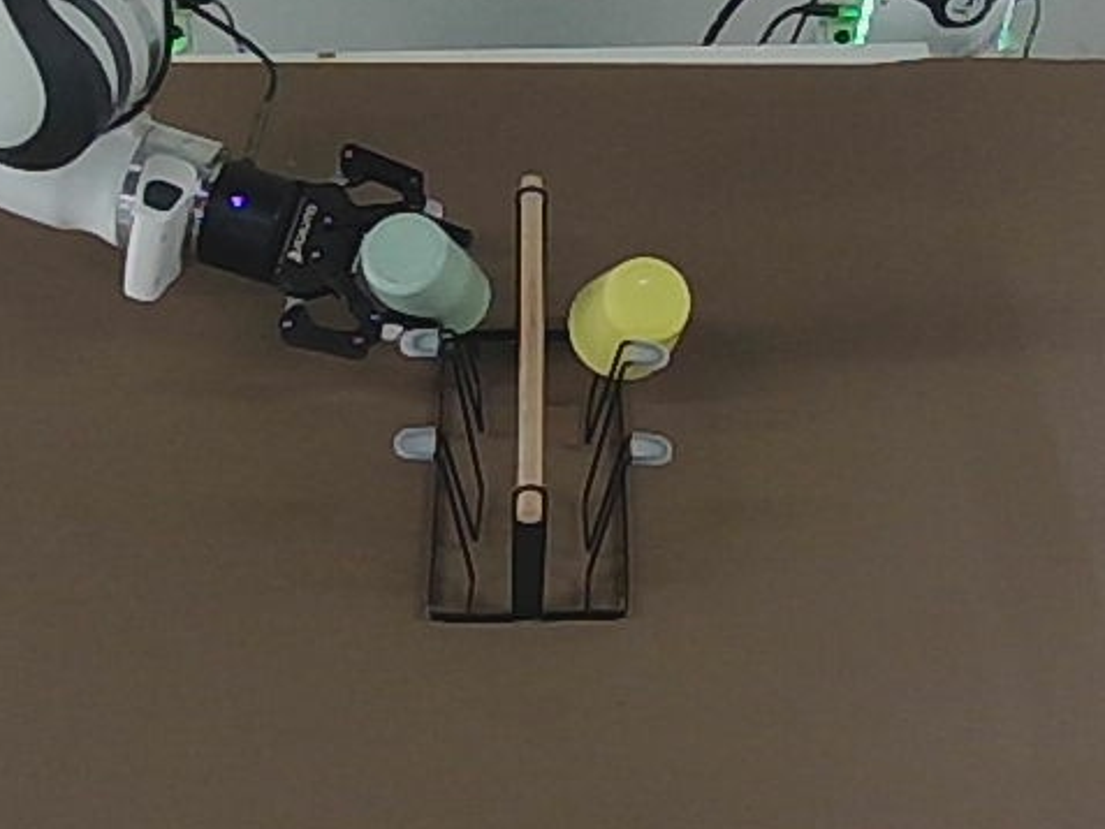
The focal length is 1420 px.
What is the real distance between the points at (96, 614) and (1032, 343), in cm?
70.5
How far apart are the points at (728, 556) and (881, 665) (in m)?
0.12
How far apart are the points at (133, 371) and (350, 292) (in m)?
0.22
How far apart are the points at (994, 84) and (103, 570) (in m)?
0.84
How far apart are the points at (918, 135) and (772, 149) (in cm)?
12.6
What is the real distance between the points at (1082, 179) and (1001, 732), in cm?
49.4
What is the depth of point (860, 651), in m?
0.94
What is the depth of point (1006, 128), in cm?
120.7
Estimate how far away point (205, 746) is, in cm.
89.3
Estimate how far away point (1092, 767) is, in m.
0.89
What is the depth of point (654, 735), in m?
0.90
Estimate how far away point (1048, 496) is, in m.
1.00
